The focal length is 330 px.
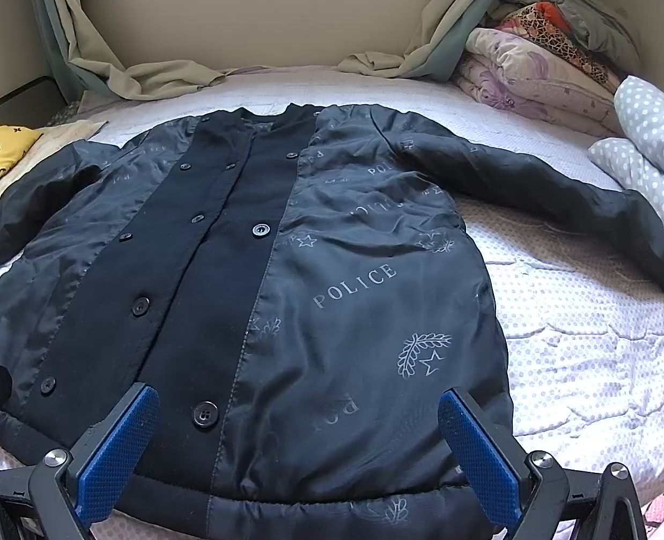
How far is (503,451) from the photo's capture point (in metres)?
0.07

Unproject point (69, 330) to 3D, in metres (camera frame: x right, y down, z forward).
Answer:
(-0.203, 0.044, 0.196)

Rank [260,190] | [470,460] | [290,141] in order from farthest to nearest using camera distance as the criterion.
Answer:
[290,141] → [260,190] → [470,460]

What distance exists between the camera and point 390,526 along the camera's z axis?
0.10m

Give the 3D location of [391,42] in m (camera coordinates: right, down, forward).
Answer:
(0.214, -0.742, 0.884)

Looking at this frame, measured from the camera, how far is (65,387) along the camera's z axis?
6.38 inches

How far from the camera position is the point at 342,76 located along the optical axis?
821 millimetres

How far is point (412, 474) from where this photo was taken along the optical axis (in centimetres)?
12.1

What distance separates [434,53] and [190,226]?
0.80 m

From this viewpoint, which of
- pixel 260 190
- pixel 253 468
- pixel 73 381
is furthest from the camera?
pixel 260 190

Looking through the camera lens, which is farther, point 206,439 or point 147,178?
point 147,178

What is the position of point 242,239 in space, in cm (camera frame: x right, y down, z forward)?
(-7.6, -2.7, 27.4)

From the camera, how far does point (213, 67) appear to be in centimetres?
91.7

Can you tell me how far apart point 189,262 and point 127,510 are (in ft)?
0.62

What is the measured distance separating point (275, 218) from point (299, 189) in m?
0.06

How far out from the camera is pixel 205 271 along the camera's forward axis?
237 mm

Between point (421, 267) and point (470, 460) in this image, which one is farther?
point (421, 267)

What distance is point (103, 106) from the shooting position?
829 mm

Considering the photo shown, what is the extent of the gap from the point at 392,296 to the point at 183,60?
104.8 cm

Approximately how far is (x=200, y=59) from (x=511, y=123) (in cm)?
95.3

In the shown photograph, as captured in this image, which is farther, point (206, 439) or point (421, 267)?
point (421, 267)

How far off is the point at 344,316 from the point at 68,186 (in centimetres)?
41.9

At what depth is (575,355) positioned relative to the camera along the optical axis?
7.64 inches
